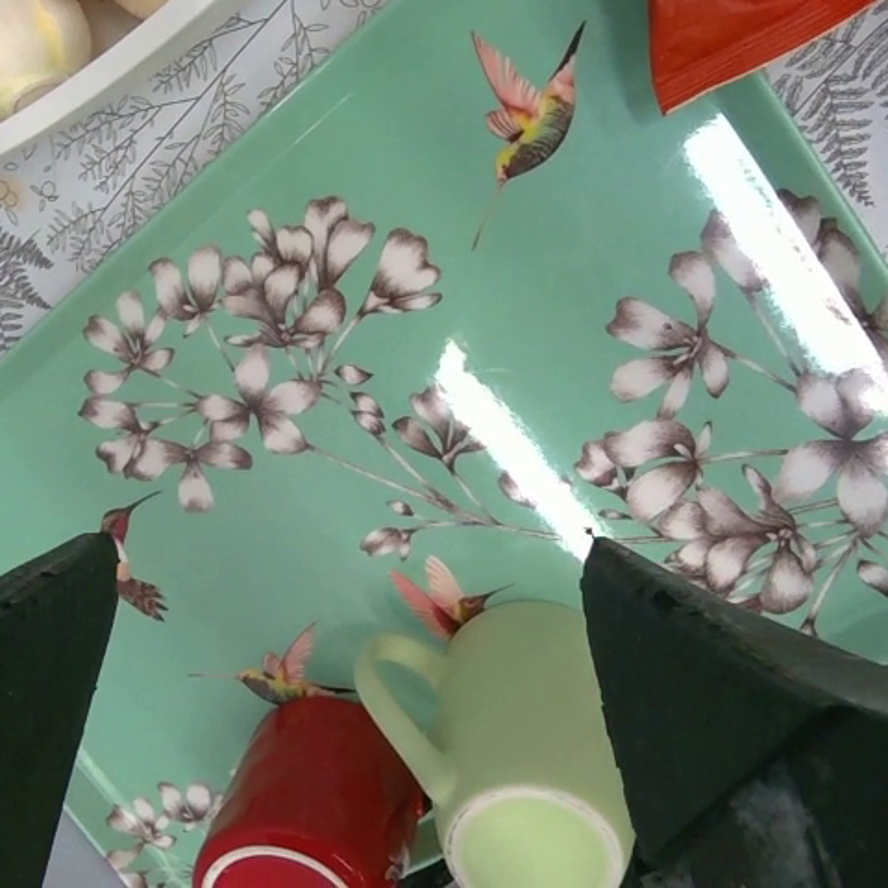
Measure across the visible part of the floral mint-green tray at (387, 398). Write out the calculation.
Real size ≈ 45.0 cm
Edge pixels: (74, 813), (835, 188)
Apparent size = √((835 − 74)² + (813 − 188)²) = 985 px
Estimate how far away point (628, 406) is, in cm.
31.0
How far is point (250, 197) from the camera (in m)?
0.322
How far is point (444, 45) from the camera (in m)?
0.290
